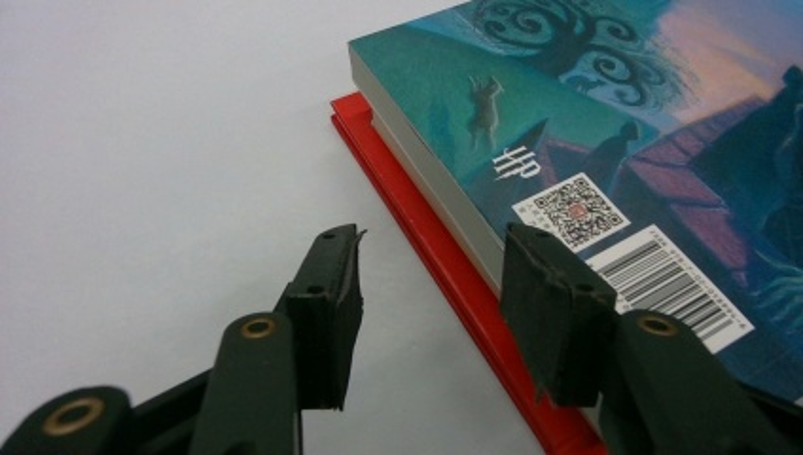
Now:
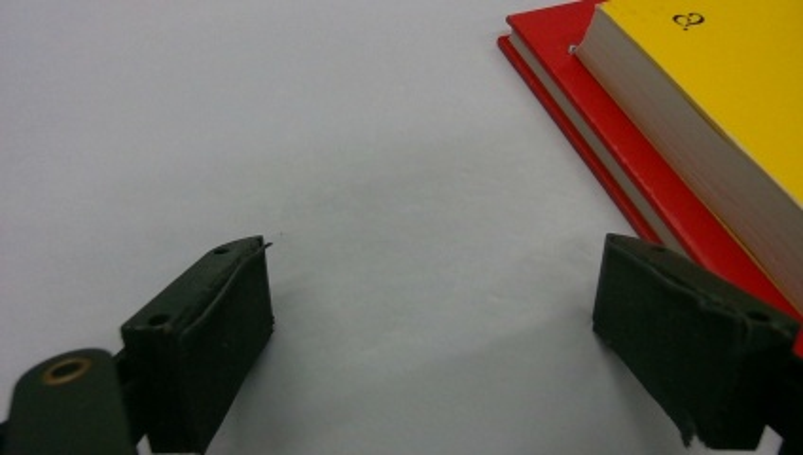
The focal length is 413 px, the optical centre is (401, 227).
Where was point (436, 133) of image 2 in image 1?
[281, 198]
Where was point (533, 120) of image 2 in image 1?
[352, 177]
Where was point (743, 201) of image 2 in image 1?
[455, 223]
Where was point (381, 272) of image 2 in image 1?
[237, 306]
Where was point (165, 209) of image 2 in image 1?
[82, 285]
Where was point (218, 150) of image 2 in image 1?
[121, 235]
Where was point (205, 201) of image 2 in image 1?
[112, 275]
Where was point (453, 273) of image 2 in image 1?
hidden
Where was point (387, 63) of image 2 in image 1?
[247, 148]
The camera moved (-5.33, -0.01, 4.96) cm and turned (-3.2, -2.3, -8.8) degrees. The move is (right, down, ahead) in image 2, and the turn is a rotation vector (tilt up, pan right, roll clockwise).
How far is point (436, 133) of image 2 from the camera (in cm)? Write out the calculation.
In image 1: (281, 198)
Lens distortion: small
Without the rotation = (281, 198) rotated by (3.2, 2.3, 8.8) degrees = (306, 158)
Parallax in x = 306 − 436 = -130 px
Pixels from centre = 306 − 401 = -95 px
Depth = (focal length × move right − pixels from centre × move ahead) ÷ parallax = (413 × (-5.33) − (-95) × 4.96) ÷ (-130) = (-2201.29 − (-471.2)) ÷ (-130) = -1730.09 ÷ (-130) = 13.3 cm
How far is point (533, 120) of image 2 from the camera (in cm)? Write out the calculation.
In image 1: (352, 177)
Lens distortion: small
Without the rotation = (352, 177) rotated by (3.2, 2.3, 8.8) degrees = (378, 148)
Parallax in x = 378 − 533 = -155 px
Pixels from centre = 378 − 401 = -23 px
Depth = (focal length × move right − pixels from centre × move ahead) ÷ parallax = (413 × (-5.33) − (-23) × 4.96) ÷ (-155) = (-2201.29 − (-114.08)) ÷ (-155) = -2087.21 ÷ (-155) = 13.5 cm
